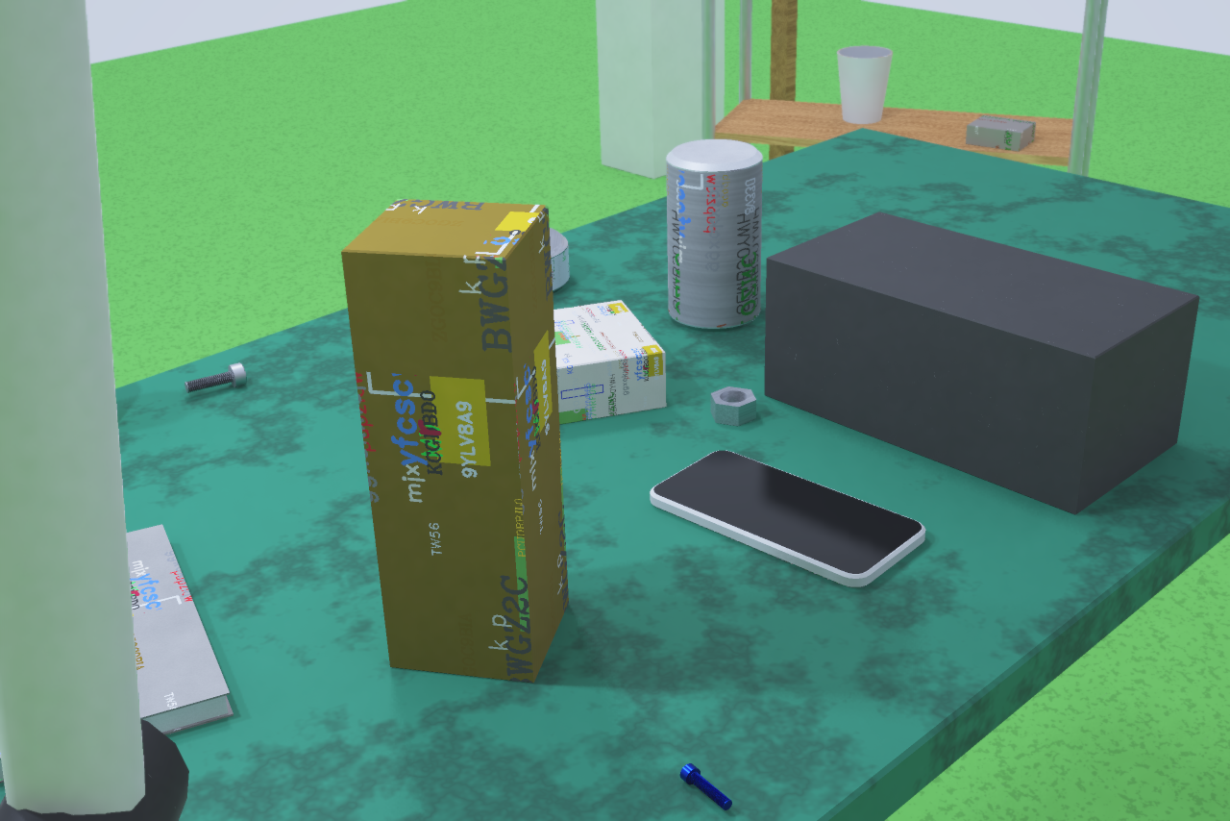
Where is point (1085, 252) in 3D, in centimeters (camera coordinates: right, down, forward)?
(36.8, -12.4, 116.7)

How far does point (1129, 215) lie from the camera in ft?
4.068

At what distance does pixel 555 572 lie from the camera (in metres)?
0.717

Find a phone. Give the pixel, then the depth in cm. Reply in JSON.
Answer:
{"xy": [790, 517], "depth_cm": 80.2}

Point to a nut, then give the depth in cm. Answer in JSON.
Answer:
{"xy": [733, 406], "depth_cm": 91.2}

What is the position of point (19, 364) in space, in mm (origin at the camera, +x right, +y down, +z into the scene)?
(-148, -11, 371)

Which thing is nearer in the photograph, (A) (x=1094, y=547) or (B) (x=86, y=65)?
(B) (x=86, y=65)

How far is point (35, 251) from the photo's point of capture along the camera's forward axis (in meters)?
0.360

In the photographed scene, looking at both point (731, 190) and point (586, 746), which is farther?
point (731, 190)

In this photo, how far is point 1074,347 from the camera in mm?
780

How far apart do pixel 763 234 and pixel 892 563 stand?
1.678ft

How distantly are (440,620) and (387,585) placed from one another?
0.095 ft

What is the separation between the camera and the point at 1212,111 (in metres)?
4.338

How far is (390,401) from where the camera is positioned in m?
0.638

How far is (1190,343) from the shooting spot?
849 mm

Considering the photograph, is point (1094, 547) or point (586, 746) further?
point (1094, 547)

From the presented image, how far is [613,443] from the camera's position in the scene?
902mm

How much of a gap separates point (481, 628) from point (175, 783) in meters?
0.221

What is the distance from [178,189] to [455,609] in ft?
11.567
